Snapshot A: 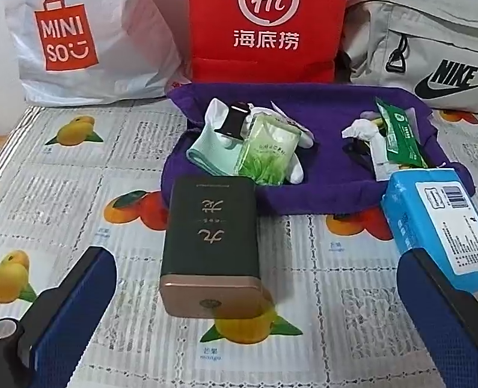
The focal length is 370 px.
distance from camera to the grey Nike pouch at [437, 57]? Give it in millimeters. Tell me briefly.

The depth is 498mm.

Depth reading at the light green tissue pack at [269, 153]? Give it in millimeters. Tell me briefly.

The light green tissue pack at [269, 153] sits about 396mm away.

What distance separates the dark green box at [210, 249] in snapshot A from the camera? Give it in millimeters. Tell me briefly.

298mm or so.

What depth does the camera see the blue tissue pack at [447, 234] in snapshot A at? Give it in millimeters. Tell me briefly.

I'd estimate 316mm.

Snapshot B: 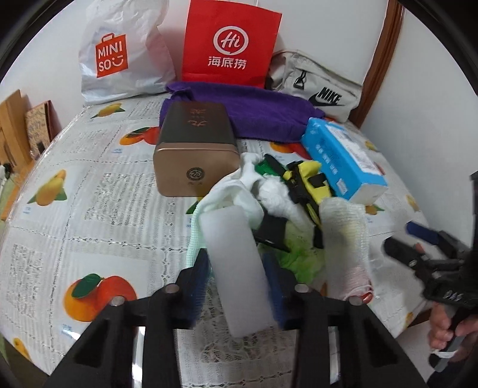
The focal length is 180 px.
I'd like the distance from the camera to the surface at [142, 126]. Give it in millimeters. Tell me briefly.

Estimated at 264mm.

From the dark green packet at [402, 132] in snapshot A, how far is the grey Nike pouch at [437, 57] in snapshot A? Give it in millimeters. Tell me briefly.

About 177mm.

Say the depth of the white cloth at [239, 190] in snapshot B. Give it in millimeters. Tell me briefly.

That's 141mm.

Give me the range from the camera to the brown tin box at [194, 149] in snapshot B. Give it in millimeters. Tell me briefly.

151mm.

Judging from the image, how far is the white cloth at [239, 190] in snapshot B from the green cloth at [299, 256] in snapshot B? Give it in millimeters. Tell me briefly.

70mm or so.

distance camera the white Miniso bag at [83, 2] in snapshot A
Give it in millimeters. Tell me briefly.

379mm or so.

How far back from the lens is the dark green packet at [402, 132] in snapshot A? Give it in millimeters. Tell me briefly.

It's about 448mm away.

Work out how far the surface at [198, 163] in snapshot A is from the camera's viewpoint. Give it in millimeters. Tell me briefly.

The depth is 407mm.

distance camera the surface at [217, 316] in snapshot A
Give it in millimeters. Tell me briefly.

I'd estimate 314mm.

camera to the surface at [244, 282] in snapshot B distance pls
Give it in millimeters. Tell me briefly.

The surface at [244, 282] in snapshot B sits about 101mm away.

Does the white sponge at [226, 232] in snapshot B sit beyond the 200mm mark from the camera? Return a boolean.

false

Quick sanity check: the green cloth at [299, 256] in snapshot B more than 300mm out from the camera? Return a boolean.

false

